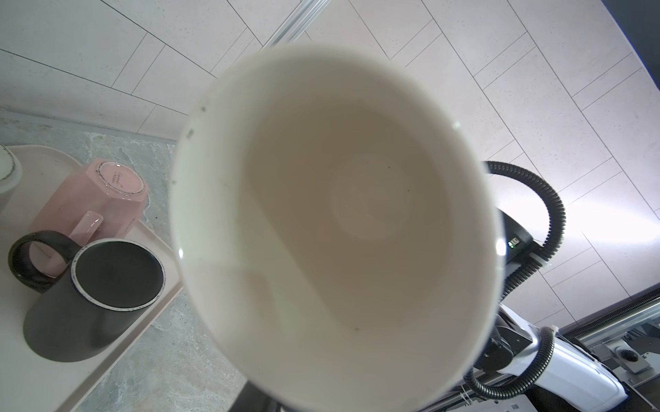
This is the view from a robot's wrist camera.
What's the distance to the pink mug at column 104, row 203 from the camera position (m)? 0.251 m
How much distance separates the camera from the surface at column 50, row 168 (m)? 0.327 m
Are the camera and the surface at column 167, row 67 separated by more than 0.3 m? yes
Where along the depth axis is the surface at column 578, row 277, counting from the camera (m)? 0.591 m
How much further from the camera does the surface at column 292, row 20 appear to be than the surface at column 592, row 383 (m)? 0.300 m
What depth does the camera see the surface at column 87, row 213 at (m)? 0.246 m
